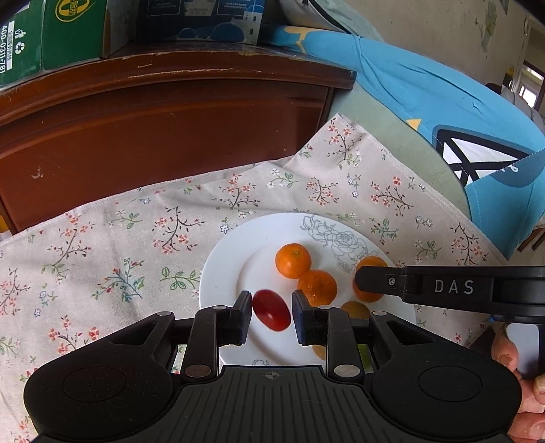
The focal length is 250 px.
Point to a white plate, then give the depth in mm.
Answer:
(232, 259), 227 mm

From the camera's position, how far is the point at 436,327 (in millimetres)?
222

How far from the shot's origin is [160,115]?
0.219 m

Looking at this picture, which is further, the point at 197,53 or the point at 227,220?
the point at 227,220

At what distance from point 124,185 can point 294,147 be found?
23.9 cm

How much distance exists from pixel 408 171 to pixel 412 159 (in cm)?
2.3

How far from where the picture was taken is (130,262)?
0.211m

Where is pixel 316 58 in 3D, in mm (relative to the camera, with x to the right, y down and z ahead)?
(68, -276, 322)

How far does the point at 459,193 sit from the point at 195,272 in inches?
11.35

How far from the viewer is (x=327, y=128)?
0.305 m

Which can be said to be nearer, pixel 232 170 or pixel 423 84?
pixel 423 84

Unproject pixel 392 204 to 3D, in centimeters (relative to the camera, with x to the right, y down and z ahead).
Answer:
(15.2, -3.9, 30.0)

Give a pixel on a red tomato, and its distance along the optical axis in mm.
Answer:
(271, 309), 141 mm

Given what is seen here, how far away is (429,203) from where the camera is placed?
0.255m

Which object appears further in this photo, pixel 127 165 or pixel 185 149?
pixel 185 149

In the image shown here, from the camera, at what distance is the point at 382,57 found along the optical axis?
0.248 metres

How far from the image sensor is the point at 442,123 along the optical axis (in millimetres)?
218

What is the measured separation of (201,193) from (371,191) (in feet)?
0.711

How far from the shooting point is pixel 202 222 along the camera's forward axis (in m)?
0.255
